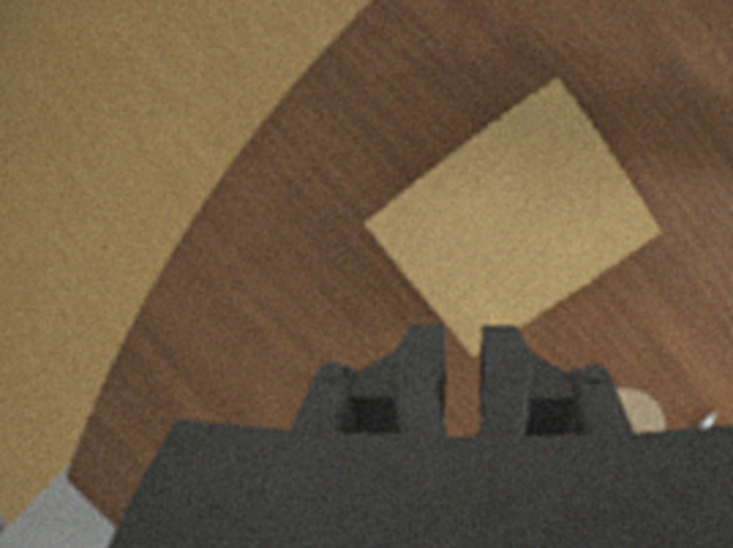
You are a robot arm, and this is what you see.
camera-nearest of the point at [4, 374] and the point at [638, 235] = The point at [638, 235]
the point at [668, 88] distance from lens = 10.3 inches
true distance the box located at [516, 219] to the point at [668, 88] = 6.2 inches
